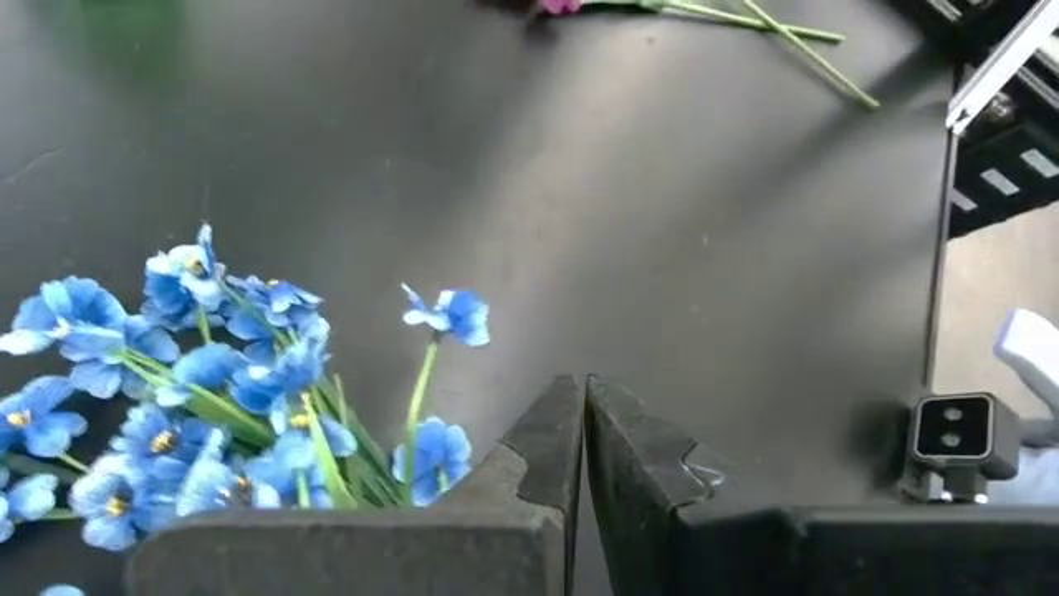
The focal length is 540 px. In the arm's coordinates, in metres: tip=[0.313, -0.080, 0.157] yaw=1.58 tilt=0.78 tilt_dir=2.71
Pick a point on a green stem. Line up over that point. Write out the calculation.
Green stem: at (409, 472)
Spot straight below the gripper: (431, 447)
Offset right in the image ≈ -0.010 m
Offset up in the image ≈ -0.011 m
Image right, in the arm's axes = (cos(yaw), sin(yaw)) = (cos(1.58), sin(1.58)) = (-0.009, 1.000)
Image up, in the arm's axes = (-sin(yaw), cos(yaw)) = (-1.000, -0.009)
Move = offset right × image right + offset up × image up = -0.010 × (-0.009, 1.000) + (-0.011) × (-1.000, -0.009) = (0.011, -0.010) m
Goal = tip + move = (0.313, -0.080) + (0.011, -0.010) = (0.324, -0.090) m
Distance to move = √(0.011² + (-0.010)²) = 0.015 m
Lined up before the move (within 0.02 m)? 0.015 < 0.02, so yes
